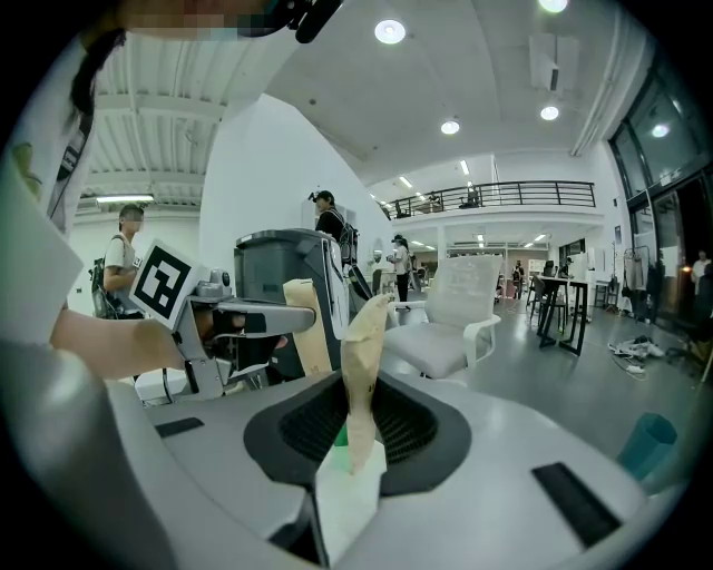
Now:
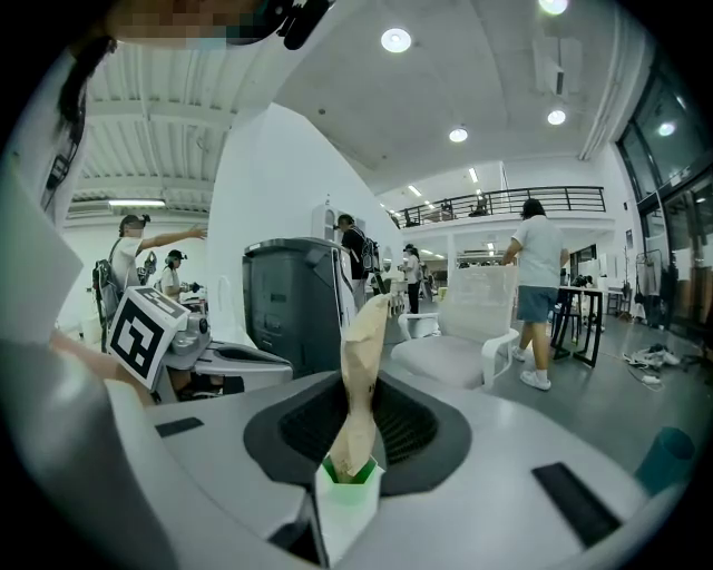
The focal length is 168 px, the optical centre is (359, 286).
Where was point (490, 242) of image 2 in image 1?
[480, 234]
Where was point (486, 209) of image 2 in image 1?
[476, 202]
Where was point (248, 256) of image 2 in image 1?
[240, 248]
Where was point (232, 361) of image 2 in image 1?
moved
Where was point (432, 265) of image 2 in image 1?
[422, 256]
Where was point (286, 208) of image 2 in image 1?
[276, 200]
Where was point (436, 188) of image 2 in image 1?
[427, 180]
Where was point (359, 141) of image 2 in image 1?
[350, 132]
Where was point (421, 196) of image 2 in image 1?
[412, 187]
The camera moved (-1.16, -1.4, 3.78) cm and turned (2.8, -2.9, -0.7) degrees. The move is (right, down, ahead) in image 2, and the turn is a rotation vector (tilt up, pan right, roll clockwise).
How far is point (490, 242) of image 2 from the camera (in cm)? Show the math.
Match in image 1: (480, 234)
Lens distortion: too large to triangulate
Depth by eye ≈ 490.9 cm
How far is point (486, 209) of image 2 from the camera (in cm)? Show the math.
Match in image 1: (476, 202)
Lens distortion: too large to triangulate
Depth by eye ≈ 418.2 cm
